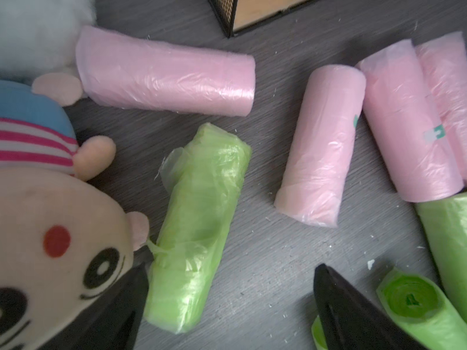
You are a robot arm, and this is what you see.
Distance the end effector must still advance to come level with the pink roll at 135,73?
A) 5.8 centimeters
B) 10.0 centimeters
B
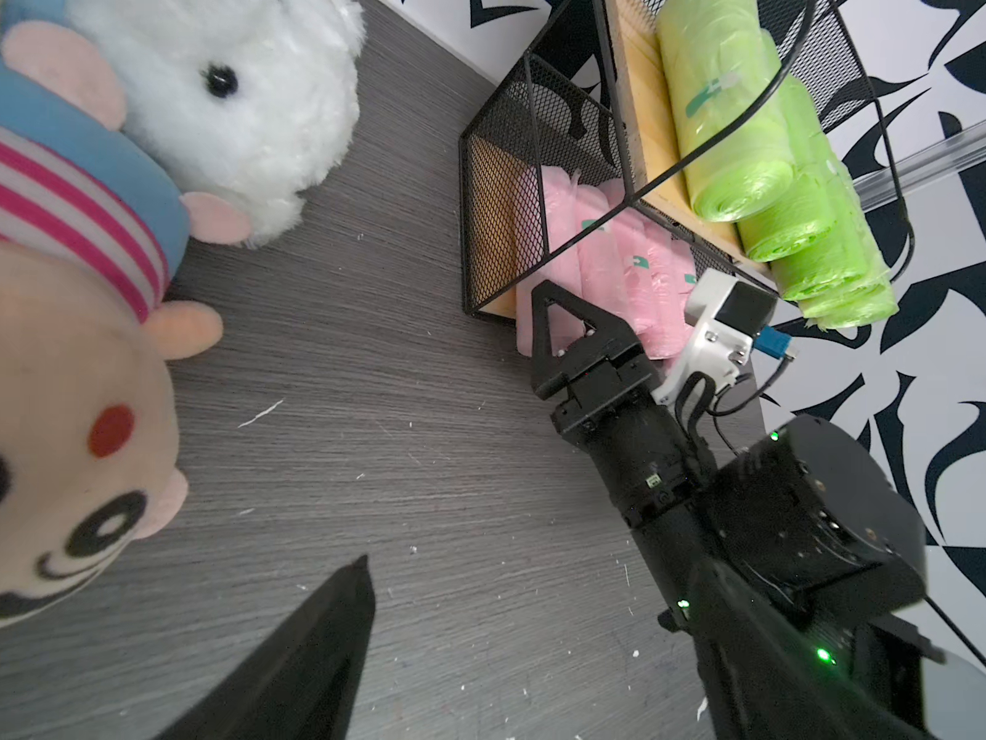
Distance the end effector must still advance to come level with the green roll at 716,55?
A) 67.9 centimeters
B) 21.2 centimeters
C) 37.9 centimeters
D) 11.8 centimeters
B
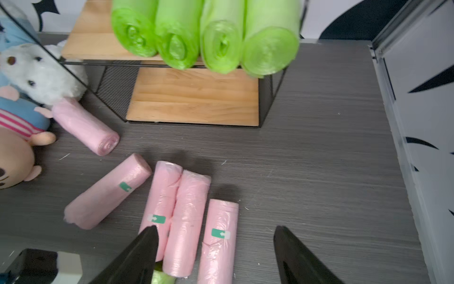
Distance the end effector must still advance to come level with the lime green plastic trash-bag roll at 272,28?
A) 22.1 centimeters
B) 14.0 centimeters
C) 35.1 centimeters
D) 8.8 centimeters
D
